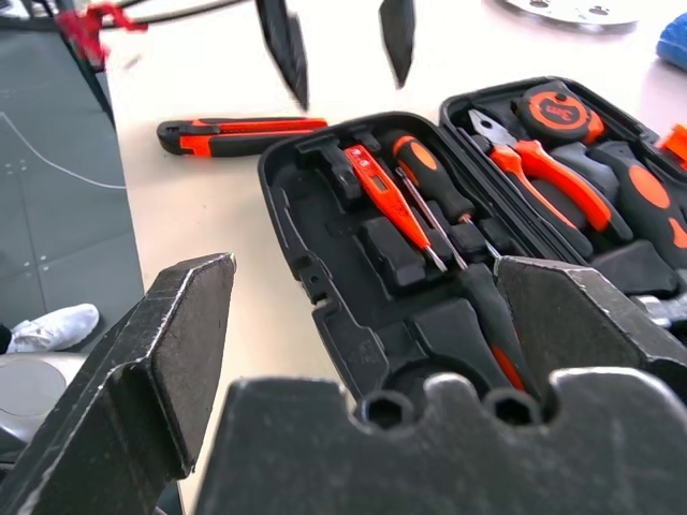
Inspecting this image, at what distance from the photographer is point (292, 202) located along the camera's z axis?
0.978 feet

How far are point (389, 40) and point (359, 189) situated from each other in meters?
0.095

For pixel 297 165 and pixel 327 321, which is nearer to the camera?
pixel 327 321

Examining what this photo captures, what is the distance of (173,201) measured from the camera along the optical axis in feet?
1.077

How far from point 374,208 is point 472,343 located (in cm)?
11.9

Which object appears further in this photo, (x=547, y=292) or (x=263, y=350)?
(x=263, y=350)

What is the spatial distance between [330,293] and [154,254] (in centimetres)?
14.6

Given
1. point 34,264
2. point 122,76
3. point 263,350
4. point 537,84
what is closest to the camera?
point 263,350

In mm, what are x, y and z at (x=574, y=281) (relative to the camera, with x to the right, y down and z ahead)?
(40, 4, 72)

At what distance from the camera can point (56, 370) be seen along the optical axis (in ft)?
1.238

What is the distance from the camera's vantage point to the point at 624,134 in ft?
1.058

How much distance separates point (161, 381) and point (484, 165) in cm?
27.4

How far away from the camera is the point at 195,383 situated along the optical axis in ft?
0.236

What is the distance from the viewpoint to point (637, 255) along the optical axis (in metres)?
0.254

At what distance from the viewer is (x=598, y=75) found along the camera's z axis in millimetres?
425

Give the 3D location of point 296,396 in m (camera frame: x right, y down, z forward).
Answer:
(-0.005, 0.018, 0.054)

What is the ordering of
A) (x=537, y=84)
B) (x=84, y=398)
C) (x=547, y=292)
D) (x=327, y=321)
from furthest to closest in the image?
(x=537, y=84) → (x=327, y=321) → (x=547, y=292) → (x=84, y=398)

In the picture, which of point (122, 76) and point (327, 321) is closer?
point (327, 321)

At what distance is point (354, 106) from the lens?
0.387 meters

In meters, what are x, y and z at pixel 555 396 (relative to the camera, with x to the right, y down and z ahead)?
(0.027, 0.018, 0.054)

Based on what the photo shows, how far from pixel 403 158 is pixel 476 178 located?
0.054 meters

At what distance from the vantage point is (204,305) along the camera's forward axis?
0.260 ft

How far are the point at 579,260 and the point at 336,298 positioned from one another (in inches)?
5.67
